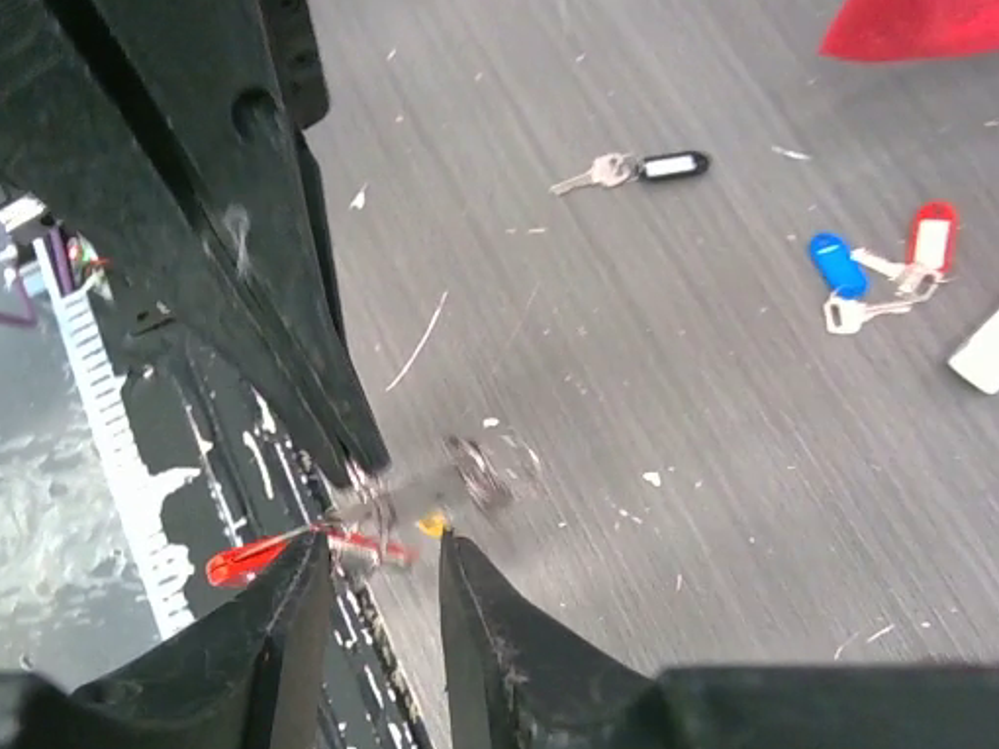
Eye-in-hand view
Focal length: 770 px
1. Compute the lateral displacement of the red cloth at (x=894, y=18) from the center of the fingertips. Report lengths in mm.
Should be 243 millimeters right.
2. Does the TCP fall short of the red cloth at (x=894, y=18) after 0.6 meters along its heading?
No
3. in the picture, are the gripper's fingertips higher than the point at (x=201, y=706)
Yes.
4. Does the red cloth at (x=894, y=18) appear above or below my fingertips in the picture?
The red cloth at (x=894, y=18) appears above the fingertips in the picture.
